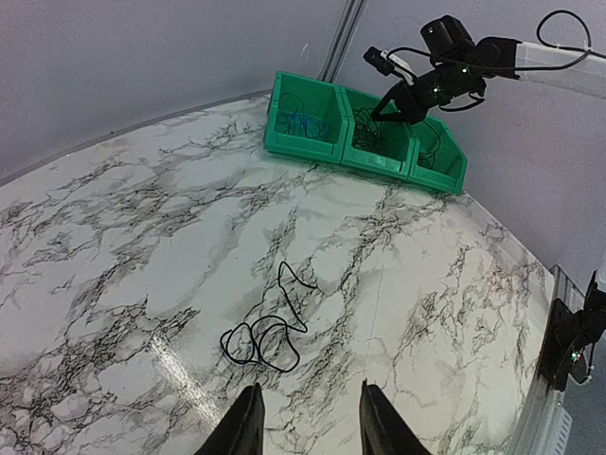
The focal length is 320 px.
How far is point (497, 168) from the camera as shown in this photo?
1.950ft

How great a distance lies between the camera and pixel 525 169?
1.803 feet

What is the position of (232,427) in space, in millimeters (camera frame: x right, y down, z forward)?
(-19, 47, 67)

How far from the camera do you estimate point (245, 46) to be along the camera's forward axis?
1.731ft

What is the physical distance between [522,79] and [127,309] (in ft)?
1.85

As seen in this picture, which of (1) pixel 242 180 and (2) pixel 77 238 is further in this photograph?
(1) pixel 242 180

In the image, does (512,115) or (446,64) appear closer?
(446,64)

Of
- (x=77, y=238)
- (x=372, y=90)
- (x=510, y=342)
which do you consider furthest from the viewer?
(x=372, y=90)

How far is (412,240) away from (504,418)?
0.955ft

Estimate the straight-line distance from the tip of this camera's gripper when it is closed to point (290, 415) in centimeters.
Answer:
21.0

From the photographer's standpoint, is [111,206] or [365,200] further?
[365,200]

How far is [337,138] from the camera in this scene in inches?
18.90

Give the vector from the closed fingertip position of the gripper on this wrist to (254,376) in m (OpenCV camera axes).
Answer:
(-0.053, 0.083, 0.188)

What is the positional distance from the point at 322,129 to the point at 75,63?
43.3cm

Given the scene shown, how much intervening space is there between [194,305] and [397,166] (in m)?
0.38

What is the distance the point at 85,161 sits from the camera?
378mm

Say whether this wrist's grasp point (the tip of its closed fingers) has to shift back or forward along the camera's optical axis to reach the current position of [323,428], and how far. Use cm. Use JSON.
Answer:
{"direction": "forward", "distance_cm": 17.3}

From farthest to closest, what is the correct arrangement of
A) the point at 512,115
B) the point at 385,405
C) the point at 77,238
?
the point at 512,115 → the point at 77,238 → the point at 385,405

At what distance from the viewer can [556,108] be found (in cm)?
45.3

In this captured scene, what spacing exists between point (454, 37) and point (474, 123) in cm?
24.7

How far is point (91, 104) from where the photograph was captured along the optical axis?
1.248 ft

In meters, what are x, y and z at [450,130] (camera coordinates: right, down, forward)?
(0.311, -0.228, 0.633)

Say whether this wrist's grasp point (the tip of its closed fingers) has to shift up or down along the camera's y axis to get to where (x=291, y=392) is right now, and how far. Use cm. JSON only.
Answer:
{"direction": "down", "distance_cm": 9.9}

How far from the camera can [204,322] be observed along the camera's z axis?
301 mm

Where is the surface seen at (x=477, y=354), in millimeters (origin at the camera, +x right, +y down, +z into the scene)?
(225, 161, 365)

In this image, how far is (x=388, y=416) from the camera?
0.07 m

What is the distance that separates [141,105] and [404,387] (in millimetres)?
562
